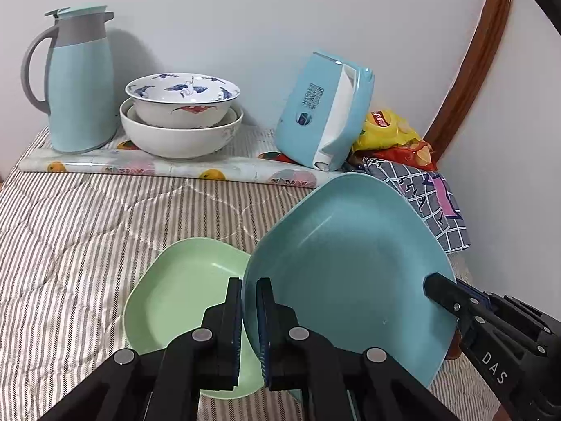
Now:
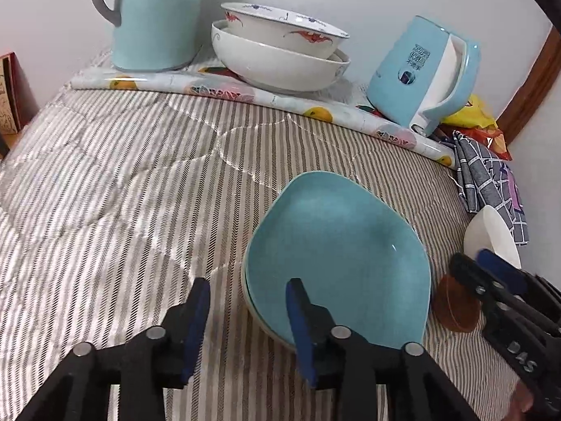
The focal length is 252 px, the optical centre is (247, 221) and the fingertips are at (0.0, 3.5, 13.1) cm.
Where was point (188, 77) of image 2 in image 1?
[104, 159]
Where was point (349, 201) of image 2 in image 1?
[212, 258]
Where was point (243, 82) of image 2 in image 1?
[150, 155]
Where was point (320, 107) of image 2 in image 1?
[212, 169]
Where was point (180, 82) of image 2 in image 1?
[98, 164]
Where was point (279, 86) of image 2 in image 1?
[177, 156]
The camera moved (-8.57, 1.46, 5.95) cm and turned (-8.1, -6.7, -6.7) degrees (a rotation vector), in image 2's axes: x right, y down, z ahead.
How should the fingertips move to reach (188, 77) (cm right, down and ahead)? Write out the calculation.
Same point in image 1: (104, 159)
Lens distortion: too large to triangulate
Depth ≈ 25.4 cm
Right of the camera ≈ -6.9 cm
Down from the camera ≈ -16.8 cm
From the fingertips = (right, down, depth) - fingertips = (-6.9, -16.8, 25.4) - (0.0, 3.5, 13.1) = (-6.9, -20.3, 12.3) cm
Between the fingers? no
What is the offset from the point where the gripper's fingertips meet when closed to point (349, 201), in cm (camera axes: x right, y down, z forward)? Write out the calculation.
Same point in image 1: (212, 258)
Lens distortion: small
With the camera's turn undone = (212, 258) rotated by (8.1, 6.7, 6.7) degrees = (240, 219)
Shift in x = 240 - 349 = -109 px
Pixels from centre = 240 - 247 = -7 px
Depth = (focal length * move right - pixels from centre * move ahead) / shift = (252 * (-8.57) - (-7) * 5.95) / (-109) = (-2159.64 - (-41.65)) / (-109) = -2117.99 / (-109) = 19.4 cm
Right of the camera ≈ 8.3 cm
Down from the camera ≈ -1.6 cm
From the fingertips = (right, down, depth) - fingertips = (8.3, -1.6, 19.4) - (0.0, 3.5, 13.1) = (8.3, -5.1, 6.3) cm
Between the fingers? no
